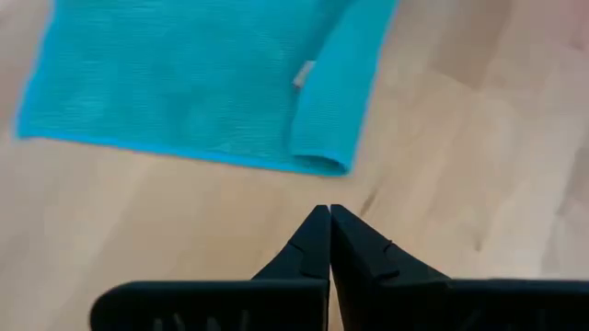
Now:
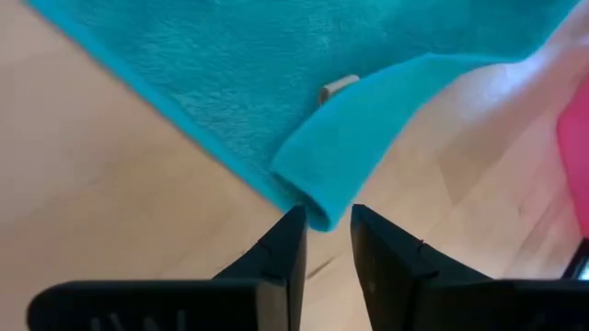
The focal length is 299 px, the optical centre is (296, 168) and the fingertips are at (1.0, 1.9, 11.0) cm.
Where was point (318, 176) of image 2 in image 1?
[325, 140]
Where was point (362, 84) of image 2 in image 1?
[320, 62]
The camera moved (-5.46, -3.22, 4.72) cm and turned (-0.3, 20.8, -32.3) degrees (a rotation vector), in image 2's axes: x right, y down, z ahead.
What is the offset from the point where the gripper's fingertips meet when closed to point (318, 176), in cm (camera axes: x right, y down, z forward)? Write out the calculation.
In image 1: (325, 140)
Lens distortion: small
Without the rotation = (325, 140) rotated by (0.3, -20.8, 32.3) degrees = (232, 128)
Shift in x = 232 - 318 = -86 px
Pixels from centre = 232 - 296 = -64 px
Depth = (focal length · move right - pixels from centre · move ahead) / shift = (299 · (-5.46) - (-64) · 4.72) / (-86) = (-1632.54 - (-302.08)) / (-86) = -1330.46 / (-86) = 15.5 cm
Right of the camera = (x - centre x) · depth / focal length = (318 - 296) · 15.5 / 299 = 1.1 cm
Down from the camera = (y - centre y) · depth / focal length = (176 - 168) · 15.5 / 299 = 0.4 cm
Offset = (right, down, depth) - fingertips = (1.1, 0.4, 15.5) - (1.0, 1.9, 11.0) = (0.1, -1.5, 4.5) cm
Between the fingers? no
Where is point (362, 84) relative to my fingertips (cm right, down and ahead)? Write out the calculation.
In image 1: (320, 62)
Lens distortion: small
Without the rotation = (320, 62) rotated by (0.3, -20.8, 32.3) degrees = (270, 59)
Shift in x = 270 - 362 = -92 px
Pixels from centre = 270 - 296 = -26 px
Depth = (focal length · move right - pixels from centre · move ahead) / shift = (299 · (-5.46) - (-26) · 4.72) / (-92) = (-1632.54 - (-122.72)) / (-92) = -1509.82 / (-92) = 16.4 cm
Right of the camera = (x - centre x) · depth / focal length = (362 - 296) · 16.4 / 299 = 3.6 cm
Down from the camera = (y - centre y) · depth / focal length = (84 - 168) · 16.4 / 299 = -4.6 cm
Offset = (right, down, depth) - fingertips = (3.6, -4.6, 16.4) - (1.0, 1.9, 11.0) = (2.6, -6.5, 5.4) cm
Between the fingers? no
